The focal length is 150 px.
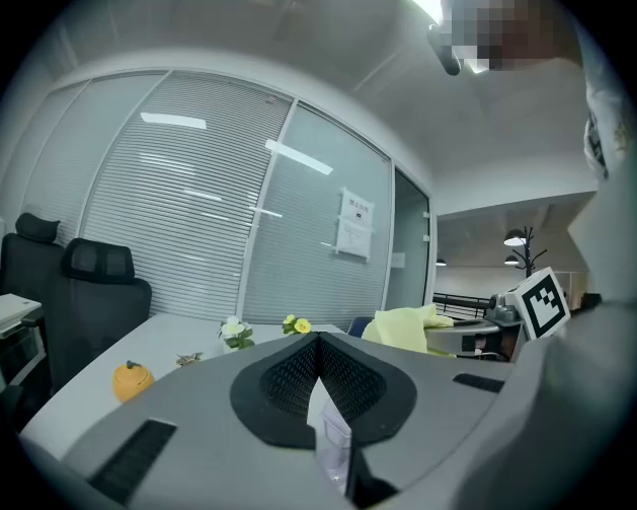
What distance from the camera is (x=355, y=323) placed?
100.5 cm

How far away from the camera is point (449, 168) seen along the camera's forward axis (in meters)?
1.82

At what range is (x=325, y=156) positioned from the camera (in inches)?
41.89

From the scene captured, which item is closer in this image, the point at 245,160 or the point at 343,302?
the point at 245,160

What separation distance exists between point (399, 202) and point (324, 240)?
6.014ft

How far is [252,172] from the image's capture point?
0.81 meters

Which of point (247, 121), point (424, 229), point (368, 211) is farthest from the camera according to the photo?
point (424, 229)

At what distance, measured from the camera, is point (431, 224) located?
1.87 metres

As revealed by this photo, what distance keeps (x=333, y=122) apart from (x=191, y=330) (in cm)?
179.4

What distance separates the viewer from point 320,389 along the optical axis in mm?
356

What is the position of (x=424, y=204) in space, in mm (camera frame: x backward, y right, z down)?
(-1969, 1602, -766)

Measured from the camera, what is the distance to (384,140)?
57.47 inches

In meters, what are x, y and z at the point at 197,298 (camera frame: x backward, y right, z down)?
(-0.651, -0.620, 0.225)

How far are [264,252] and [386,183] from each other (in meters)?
1.35

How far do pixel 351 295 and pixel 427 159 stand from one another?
2.71 metres

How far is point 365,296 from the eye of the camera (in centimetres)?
118.7

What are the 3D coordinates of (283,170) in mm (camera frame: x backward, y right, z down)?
(-905, -230, -548)

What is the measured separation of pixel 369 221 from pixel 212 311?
4.159 ft

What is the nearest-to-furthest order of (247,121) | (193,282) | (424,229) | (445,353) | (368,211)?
(445,353)
(193,282)
(247,121)
(368,211)
(424,229)

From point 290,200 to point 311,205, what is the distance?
0.15 metres

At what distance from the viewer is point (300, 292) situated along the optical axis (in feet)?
3.06

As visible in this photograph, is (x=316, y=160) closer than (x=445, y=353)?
No

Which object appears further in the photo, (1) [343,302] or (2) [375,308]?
(2) [375,308]
